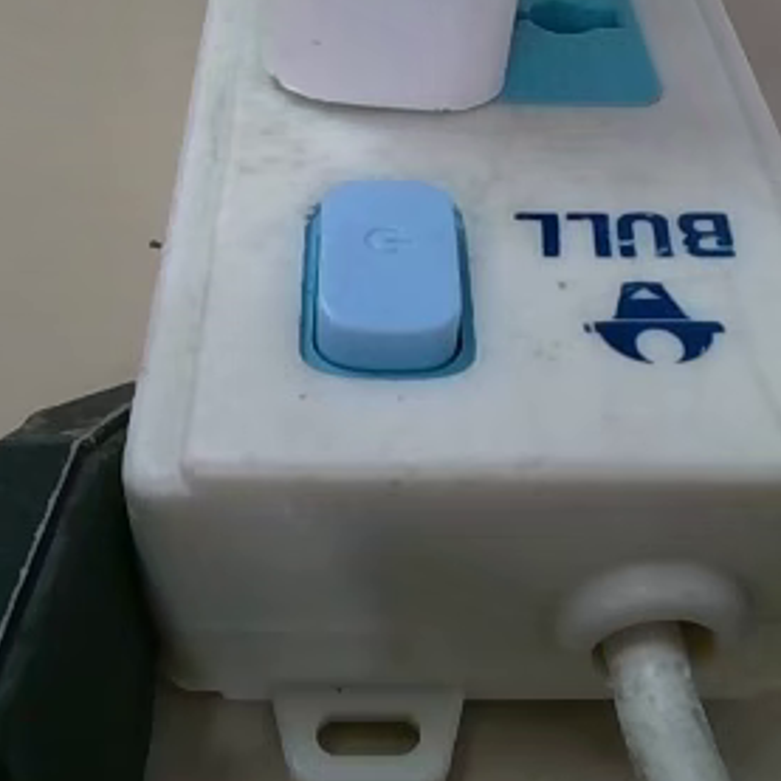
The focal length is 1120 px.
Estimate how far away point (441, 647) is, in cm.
8.4
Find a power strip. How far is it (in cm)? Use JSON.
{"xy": [511, 384], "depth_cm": 7.8}
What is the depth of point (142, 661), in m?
0.08
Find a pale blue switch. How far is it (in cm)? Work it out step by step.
Position in the image: (384, 257)
Edge pixels: (317, 276), (460, 276)
Size in pixels = 460 - 317 = 143 px
Real size ≈ 1.0 cm
Depth = focal length · real size / size in pixels = 1120 · 1.0 / 143 = 7.8 cm
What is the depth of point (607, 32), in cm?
11.0
